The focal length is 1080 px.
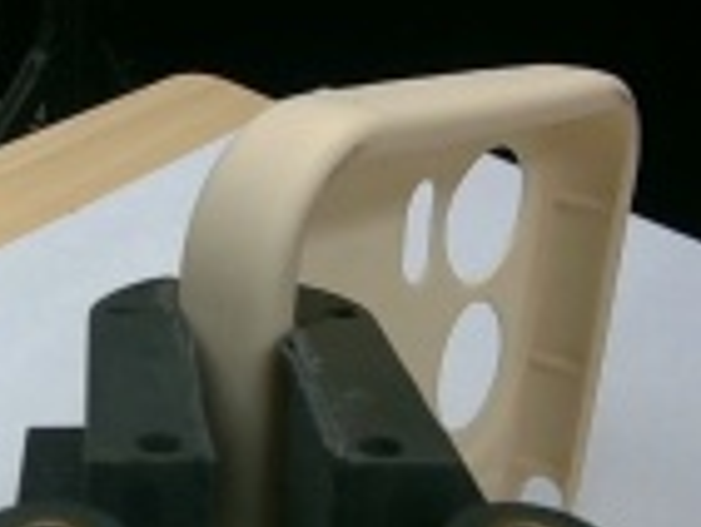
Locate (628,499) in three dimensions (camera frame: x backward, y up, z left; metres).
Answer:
(-0.394, -0.082, -0.093)

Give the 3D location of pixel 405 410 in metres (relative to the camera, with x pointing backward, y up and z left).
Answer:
(-0.086, -0.011, -0.004)

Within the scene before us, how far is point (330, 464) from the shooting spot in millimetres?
78

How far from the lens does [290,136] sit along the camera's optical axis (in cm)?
10.9

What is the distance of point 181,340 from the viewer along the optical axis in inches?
3.83

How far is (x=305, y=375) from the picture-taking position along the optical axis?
0.091m

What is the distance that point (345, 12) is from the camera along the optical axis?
4.179 ft

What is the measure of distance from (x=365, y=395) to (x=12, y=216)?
0.457 metres

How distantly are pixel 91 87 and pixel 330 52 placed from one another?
1.299 feet

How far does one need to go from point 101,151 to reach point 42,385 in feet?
0.726

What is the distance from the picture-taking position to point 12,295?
0.427 meters

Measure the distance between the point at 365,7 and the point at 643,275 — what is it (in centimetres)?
80.8

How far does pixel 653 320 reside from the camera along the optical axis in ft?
1.594

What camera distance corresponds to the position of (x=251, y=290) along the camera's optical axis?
0.324 feet

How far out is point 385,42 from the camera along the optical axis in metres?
1.261

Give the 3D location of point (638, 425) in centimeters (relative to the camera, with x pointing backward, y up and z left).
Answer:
(-42.8, -6.1, -10.4)
